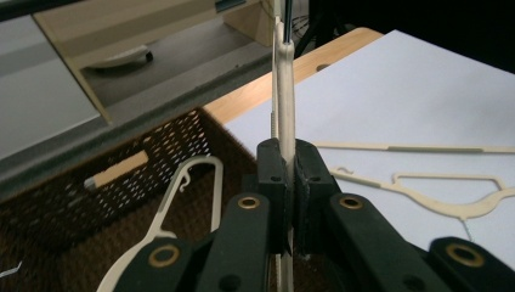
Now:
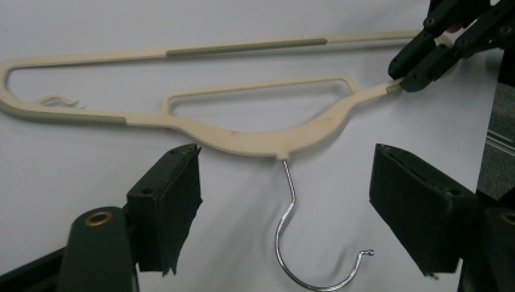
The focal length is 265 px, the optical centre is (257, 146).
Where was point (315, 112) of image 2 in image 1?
[478, 196]
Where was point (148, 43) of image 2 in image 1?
[374, 139]
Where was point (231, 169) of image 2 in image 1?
[435, 219]
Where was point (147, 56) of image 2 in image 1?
[378, 149]
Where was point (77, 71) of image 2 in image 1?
[344, 153]
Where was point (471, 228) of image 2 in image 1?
on the gripper
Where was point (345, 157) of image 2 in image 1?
[500, 226]
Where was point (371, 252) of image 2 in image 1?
out of view
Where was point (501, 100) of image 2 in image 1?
out of view
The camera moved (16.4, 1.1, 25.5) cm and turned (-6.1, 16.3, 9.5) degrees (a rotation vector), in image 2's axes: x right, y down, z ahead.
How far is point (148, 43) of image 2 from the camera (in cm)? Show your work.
Match in image 1: (374, 139)
Lens distortion: small
Corrected for the turn = (374, 139) rotated by (6.1, -16.3, -9.5) degrees = (288, 100)
Disparity in x = 288 - 148 = 140 px
Pixels from centre = 288 - 257 = 31 px
Depth = (focal length × move right - pixels from centre × move ahead) / disparity = (265 × 16.4 - 31 × 25.5) / 140 = (4346 - 790.5) / 140 = 3555.5 / 140 = 25.4 cm
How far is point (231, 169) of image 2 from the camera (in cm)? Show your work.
Match in image 1: (435, 219)
Lens distortion: small
Corrected for the turn = (435, 219) rotated by (6.1, -16.3, -9.5) degrees = (345, 162)
Disparity in x = 345 - 231 = 114 px
Pixels from centre = 345 - 257 = 88 px
Depth = (focal length × move right - pixels from centre × move ahead) / disparity = (265 × 16.4 - 88 × 25.5) / 114 = (4346 - 2244) / 114 = 2102 / 114 = 18.4 cm
